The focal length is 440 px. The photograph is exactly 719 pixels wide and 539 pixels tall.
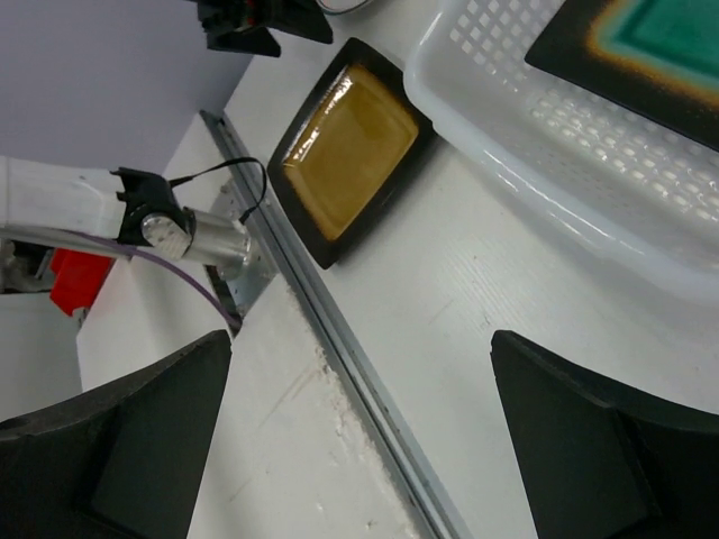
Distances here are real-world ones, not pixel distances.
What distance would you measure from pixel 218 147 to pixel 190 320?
10.52 inches

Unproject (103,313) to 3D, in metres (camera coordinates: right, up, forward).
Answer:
(-0.533, -0.084, 0.895)

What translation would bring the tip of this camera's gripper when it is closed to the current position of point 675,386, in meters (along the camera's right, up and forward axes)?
(0.190, -0.046, 0.115)

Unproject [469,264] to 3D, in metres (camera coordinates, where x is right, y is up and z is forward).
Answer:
(0.087, 0.007, 0.371)

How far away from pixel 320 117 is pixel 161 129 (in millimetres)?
379

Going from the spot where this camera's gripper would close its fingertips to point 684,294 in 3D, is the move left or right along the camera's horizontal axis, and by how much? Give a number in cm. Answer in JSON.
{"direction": "right", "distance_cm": 13.9}

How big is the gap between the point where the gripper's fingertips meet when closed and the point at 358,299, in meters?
0.30

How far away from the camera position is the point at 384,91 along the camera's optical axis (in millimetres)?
448

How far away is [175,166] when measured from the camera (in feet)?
2.53

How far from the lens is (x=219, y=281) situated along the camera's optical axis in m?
0.61

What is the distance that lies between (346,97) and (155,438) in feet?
1.51

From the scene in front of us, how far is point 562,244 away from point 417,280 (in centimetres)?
12.9

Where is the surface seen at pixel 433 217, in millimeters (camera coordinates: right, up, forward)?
(62, 50, 402)

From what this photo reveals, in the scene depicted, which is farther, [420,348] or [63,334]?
[63,334]

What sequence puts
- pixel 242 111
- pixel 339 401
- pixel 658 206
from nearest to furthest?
pixel 658 206 → pixel 339 401 → pixel 242 111

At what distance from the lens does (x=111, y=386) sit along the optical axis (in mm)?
96

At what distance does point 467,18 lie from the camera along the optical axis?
307mm

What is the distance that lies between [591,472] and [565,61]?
30.5 centimetres

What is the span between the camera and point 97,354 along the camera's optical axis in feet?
2.92

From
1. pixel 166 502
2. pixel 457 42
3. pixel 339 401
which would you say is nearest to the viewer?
pixel 166 502

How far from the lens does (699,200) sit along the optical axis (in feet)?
0.87

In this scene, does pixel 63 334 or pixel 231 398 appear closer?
pixel 231 398

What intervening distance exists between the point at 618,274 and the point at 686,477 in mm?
267

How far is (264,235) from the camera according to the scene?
1.833ft

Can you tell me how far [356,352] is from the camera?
1.438 feet

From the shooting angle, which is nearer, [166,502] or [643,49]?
[166,502]

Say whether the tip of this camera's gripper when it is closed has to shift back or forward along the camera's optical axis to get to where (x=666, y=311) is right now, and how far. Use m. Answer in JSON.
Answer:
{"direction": "forward", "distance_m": 0.124}
